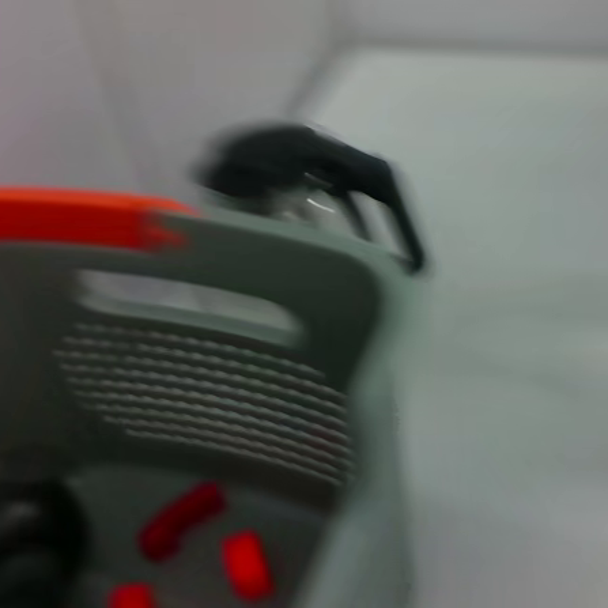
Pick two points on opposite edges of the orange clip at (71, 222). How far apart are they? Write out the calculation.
Real size ≈ 2.4 cm
Edges: (71, 243), (72, 190)
Size in the image = √((72 - 71)² + (243 - 190)²) = 53 px
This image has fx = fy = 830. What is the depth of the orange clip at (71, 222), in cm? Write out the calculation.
Depth = focal length × real size / size in the image = 830 × 2.4 / 53 = 37.6 cm
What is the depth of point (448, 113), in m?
0.739
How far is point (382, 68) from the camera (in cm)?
81.5
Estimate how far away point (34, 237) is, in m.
0.373
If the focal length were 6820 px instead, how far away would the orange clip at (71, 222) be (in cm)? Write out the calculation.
Depth = focal length × real size / size in the image = 6820 × 2.4 / 53 = 308.8 cm
